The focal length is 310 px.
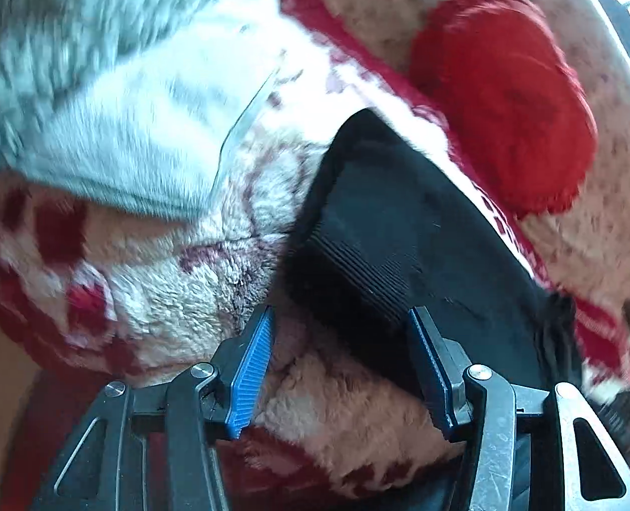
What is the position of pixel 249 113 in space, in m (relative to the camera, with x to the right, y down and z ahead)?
(-0.033, -0.069, 0.137)

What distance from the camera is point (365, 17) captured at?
1.290 ft

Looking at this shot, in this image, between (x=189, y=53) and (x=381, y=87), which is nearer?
(x=189, y=53)

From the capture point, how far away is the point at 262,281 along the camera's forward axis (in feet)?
0.426

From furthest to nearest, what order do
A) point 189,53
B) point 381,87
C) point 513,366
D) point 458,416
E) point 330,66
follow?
point 381,87, point 330,66, point 513,366, point 189,53, point 458,416

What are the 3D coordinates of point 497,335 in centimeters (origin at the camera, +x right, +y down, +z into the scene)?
(12.5, 5.8, 18.1)

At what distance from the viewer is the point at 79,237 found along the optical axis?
0.098m

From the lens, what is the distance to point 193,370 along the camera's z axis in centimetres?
7.9

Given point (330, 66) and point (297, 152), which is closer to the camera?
point (297, 152)

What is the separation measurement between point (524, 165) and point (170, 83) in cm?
50.6

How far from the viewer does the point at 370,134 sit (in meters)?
0.167

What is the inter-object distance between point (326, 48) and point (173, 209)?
0.769 feet

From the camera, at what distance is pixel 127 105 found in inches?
3.83

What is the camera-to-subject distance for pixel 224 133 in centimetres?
12.3

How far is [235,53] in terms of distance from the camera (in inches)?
5.34

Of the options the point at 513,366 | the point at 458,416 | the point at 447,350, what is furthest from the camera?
the point at 513,366

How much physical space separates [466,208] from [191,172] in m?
0.176

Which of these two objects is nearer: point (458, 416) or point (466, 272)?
point (458, 416)

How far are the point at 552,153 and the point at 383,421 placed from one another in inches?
19.50

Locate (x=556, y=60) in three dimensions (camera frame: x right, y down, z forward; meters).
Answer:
(0.373, -0.306, 0.295)

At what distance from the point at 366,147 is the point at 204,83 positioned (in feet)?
0.303

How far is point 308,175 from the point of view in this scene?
0.154m
